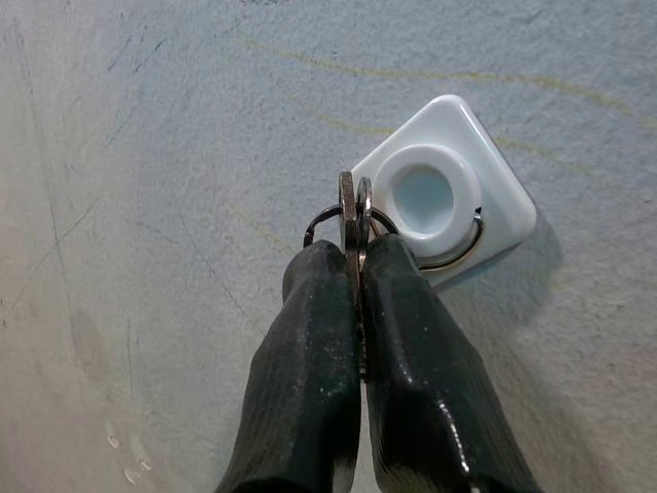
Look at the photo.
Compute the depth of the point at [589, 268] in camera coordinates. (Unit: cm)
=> 8.9
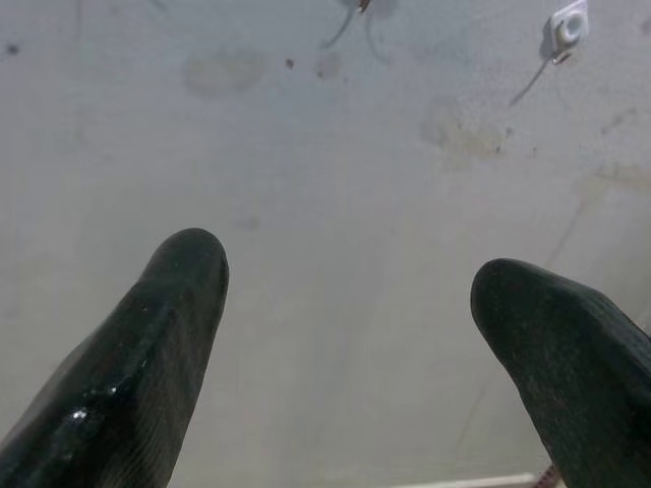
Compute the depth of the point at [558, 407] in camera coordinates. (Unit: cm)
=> 7.3
